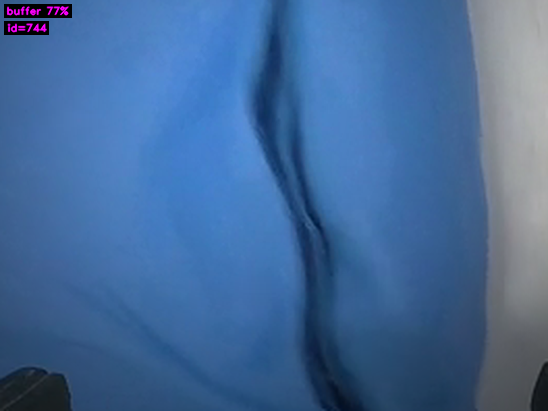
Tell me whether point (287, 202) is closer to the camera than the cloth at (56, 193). Yes
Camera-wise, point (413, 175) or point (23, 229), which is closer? I'd say point (413, 175).
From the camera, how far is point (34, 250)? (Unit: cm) Approximately 30.4 centimetres.
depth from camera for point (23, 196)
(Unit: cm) Approximately 30.7 centimetres.
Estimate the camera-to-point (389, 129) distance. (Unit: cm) It's about 25.3 centimetres away.
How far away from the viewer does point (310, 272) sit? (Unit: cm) 25.1 centimetres from the camera.
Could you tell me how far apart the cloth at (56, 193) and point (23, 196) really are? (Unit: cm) About 1.4 centimetres apart.
